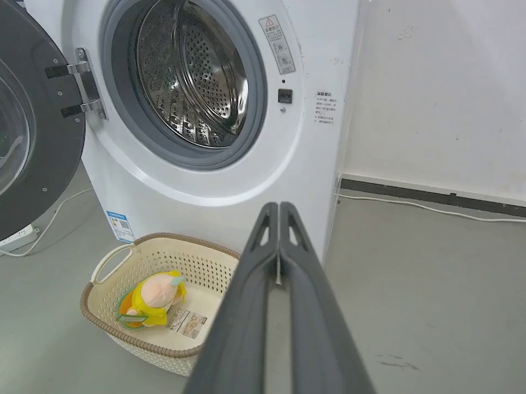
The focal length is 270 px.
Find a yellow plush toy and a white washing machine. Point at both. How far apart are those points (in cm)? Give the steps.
Yellow plush toy: pixel (158, 291), depth ≈ 52.2 cm
White washing machine: pixel (167, 96), depth ≈ 58.6 cm
Difference in the image plane ≈ 40.5 cm
Depth difference = 58.6 - 52.2 = 6.4 cm
Total distance = √(difference in the image plane² + depth difference²) = √(40.5² + 6.4²) = 41.0 cm
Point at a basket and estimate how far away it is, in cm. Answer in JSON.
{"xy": [163, 252], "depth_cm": 65.1}
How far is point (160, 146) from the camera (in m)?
0.574
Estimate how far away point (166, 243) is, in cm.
64.0
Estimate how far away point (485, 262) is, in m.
0.743
